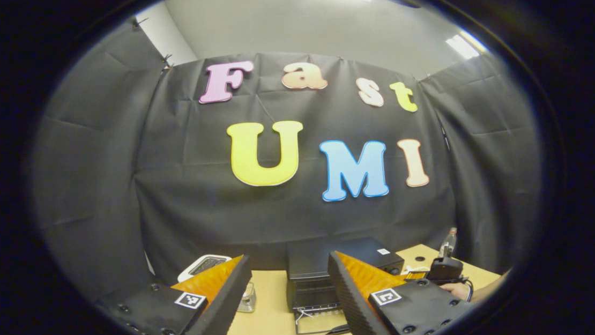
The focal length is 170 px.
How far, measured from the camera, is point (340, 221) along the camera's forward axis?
0.735 metres

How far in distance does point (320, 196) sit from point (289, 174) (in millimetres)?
176

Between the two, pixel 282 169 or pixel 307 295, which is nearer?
pixel 307 295

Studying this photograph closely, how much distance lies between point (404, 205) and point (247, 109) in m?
0.998

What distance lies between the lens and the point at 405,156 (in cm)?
85.0

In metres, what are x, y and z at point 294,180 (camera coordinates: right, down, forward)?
(-0.012, 0.065, 0.735)

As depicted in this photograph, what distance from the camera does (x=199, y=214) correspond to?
626mm

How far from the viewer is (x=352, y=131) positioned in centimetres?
82.2

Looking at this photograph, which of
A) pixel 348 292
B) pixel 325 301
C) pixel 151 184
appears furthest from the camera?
pixel 151 184

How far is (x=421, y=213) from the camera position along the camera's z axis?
792 mm

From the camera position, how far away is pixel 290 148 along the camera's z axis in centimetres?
75.5

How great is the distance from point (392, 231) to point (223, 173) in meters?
0.901

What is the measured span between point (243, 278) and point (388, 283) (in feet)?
0.358

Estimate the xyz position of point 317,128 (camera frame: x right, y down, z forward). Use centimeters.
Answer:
(9.8, -21.0, 79.8)

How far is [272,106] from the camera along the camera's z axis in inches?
31.00

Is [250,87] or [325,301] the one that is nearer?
[325,301]

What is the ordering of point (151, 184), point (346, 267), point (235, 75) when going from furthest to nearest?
1. point (235, 75)
2. point (151, 184)
3. point (346, 267)

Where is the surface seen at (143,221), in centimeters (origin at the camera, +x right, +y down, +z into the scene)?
(-72.6, 27.7, 52.8)

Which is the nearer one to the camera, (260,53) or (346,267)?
(346,267)

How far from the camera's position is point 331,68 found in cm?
87.1

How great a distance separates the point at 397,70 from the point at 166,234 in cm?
202.6

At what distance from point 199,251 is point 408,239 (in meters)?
1.108

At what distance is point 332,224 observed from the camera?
728mm
